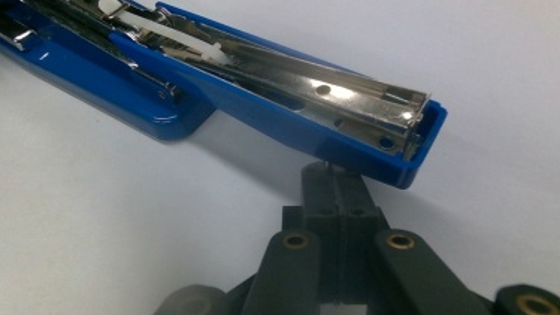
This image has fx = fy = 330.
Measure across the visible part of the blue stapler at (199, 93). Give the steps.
True size ≈ 4.4 cm
Opposite edges: (185, 136), (223, 26)
Size in pixels = √((223 - 185)² + (136 - 26)²) = 116 px
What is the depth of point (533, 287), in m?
0.056
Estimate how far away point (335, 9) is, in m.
0.174
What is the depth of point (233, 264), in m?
0.104
